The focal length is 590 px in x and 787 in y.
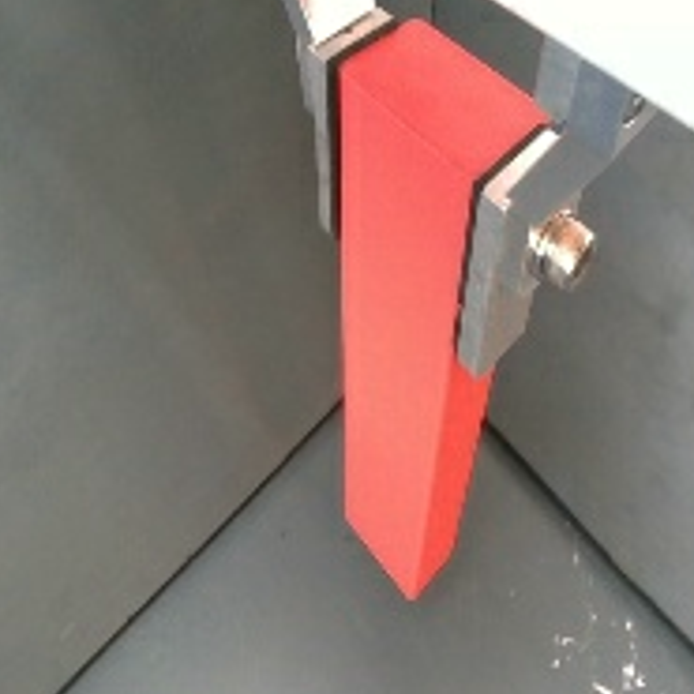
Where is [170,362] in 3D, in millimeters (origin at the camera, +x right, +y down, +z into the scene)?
(-83, 6, 283)

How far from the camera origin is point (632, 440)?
0.913ft

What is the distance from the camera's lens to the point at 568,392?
0.29 metres

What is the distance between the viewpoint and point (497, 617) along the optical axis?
0.28 m

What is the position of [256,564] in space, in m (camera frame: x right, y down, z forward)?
(-0.045, 0.083, 0.298)

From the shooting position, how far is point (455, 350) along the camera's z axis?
14.3 cm

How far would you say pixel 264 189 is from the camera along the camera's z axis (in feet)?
0.99

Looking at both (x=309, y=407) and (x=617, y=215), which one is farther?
(x=309, y=407)

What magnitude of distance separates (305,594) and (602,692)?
146mm

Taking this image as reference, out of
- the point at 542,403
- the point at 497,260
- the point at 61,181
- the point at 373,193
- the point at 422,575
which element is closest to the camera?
the point at 497,260

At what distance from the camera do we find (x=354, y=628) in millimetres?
282

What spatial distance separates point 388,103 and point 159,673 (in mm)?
235

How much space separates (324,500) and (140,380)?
0.10 meters

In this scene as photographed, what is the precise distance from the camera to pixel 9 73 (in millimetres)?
245

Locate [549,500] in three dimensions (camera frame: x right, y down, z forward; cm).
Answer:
(10.9, 6.2, 30.8)

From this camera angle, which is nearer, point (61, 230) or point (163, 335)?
point (61, 230)

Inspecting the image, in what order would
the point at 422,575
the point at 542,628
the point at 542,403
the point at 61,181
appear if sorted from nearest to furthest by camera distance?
the point at 422,575, the point at 61,181, the point at 542,628, the point at 542,403

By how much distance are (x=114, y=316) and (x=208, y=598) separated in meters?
0.11

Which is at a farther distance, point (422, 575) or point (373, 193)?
point (422, 575)

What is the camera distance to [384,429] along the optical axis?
18.4cm

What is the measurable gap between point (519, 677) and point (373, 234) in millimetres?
198

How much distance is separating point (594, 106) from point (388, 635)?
0.23 metres

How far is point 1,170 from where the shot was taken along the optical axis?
24.6cm
